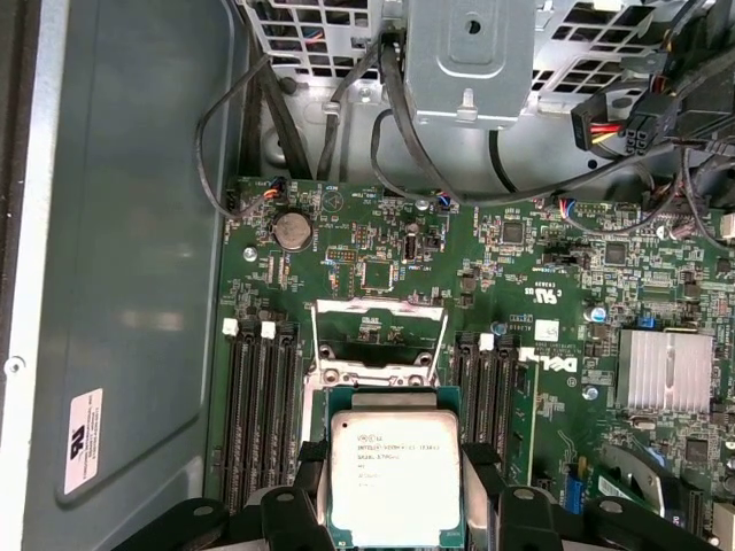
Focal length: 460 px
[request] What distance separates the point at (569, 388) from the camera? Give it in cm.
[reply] About 25.2 cm from the camera.
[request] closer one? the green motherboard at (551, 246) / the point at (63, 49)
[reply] I'd say the point at (63, 49).
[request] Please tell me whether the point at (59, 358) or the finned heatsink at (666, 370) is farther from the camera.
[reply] The more distant is the finned heatsink at (666, 370).
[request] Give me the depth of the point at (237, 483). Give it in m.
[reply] It's roughly 0.251 m from the lens.
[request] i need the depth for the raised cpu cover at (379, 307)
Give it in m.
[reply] That's 0.253 m.
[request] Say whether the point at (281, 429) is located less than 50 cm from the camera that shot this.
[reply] yes
